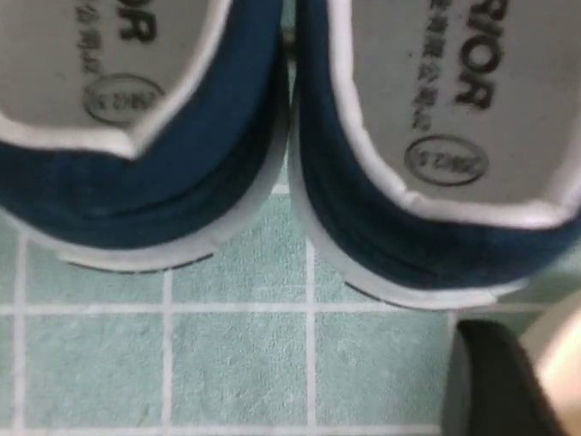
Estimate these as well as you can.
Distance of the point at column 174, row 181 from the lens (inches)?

roughly 4.7 in

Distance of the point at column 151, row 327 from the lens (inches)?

roughly 10.1 in

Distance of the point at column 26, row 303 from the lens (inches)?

roughly 10.1 in

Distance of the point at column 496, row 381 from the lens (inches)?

roughly 3.9 in

